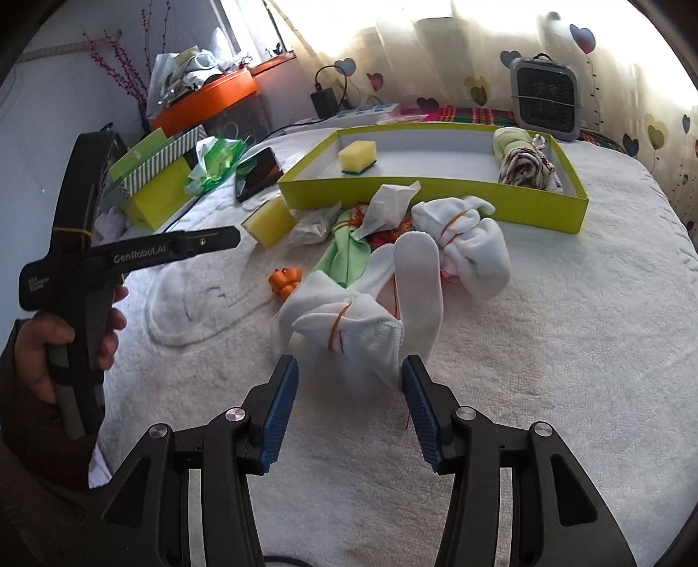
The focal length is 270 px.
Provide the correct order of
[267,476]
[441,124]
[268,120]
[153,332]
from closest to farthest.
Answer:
[267,476]
[153,332]
[441,124]
[268,120]

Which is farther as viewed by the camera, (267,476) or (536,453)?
(267,476)

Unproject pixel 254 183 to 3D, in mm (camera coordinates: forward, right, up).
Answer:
(346, -132, 141)

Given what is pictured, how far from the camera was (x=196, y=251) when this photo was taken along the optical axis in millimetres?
170

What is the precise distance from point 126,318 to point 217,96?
49.8 cm

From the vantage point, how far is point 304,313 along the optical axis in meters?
0.14

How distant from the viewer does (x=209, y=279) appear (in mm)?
242

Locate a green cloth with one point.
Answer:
(344, 258)

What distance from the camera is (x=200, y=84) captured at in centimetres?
41.7

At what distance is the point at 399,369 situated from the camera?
0.11 m

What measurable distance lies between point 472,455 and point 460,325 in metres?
0.10

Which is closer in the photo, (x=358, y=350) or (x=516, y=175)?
(x=358, y=350)

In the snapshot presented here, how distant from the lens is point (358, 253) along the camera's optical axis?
0.18 meters

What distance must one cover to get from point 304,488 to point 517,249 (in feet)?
0.65

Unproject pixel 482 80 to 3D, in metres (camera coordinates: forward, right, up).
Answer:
(0.377, 0.266, 0.407)

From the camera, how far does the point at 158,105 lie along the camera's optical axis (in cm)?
43.8

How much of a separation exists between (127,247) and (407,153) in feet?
0.97

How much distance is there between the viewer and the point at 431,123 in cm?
27.5
